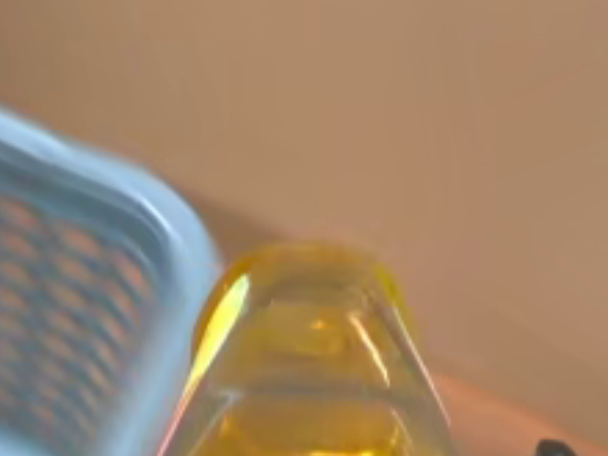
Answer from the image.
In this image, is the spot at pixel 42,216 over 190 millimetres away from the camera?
Yep.
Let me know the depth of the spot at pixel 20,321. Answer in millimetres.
It's 513 millimetres away.
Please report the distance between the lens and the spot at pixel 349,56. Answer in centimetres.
Roughly 58.3 centimetres.
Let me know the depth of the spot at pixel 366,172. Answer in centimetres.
Close to 64.6 centimetres.
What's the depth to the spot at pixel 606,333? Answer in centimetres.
The depth is 66.9 centimetres.
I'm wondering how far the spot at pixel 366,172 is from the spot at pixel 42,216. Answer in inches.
That's roughly 10.2 inches.
